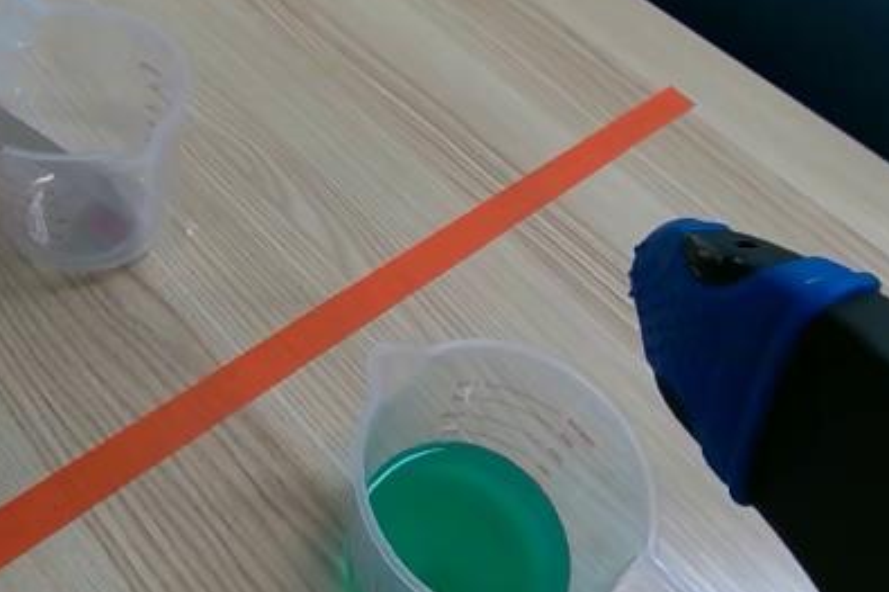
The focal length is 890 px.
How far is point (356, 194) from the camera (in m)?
0.444
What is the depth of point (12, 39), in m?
0.368
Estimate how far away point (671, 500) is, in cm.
36.0
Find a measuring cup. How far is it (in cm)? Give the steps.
Location: (88, 73)
Opposite edges: (31, 256), (79, 4)
Apparent span = sqrt((79 - 31)**2 + (256 - 4)**2) = 257 px
Real span ~ 10.8 cm
Depth = focal length * real span / apparent span = 890 * 10.8 / 257 = 37.4 cm
